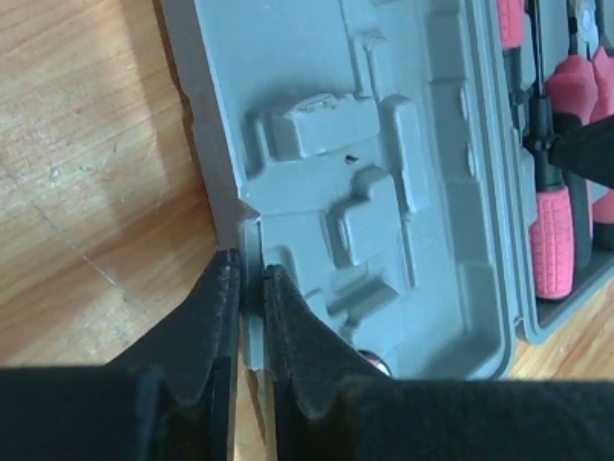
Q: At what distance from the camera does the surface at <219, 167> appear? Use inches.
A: 6.4
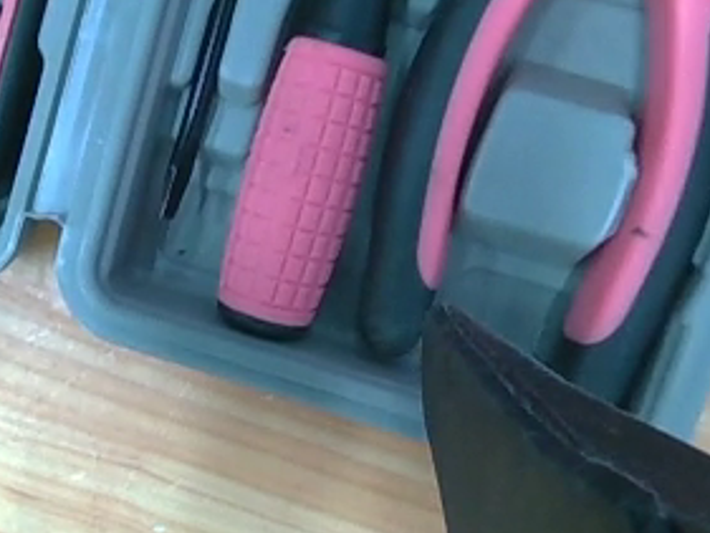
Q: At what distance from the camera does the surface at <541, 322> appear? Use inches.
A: 8.0
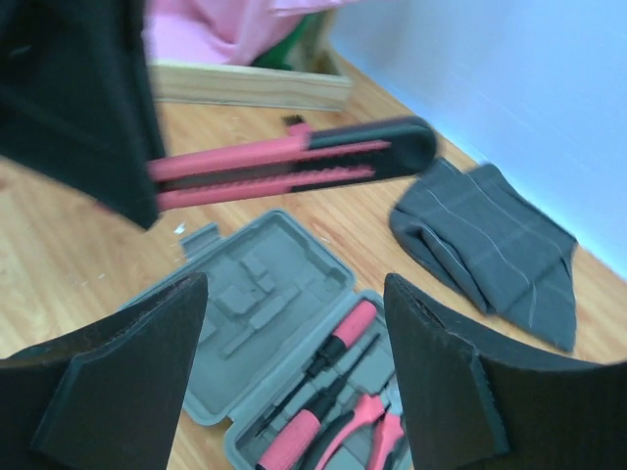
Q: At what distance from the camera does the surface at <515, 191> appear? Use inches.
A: 23.4
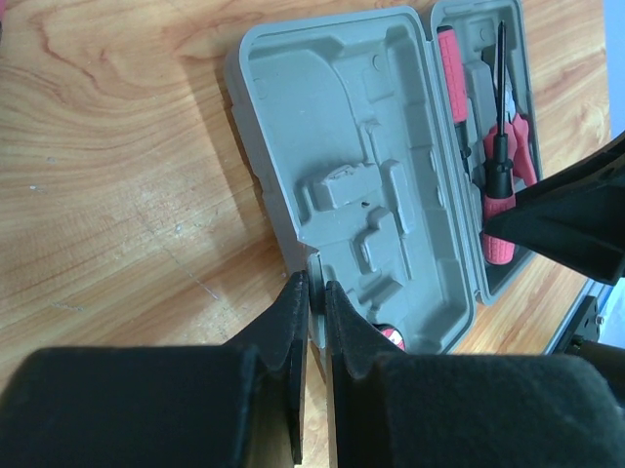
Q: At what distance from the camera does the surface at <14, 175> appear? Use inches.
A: 4.7
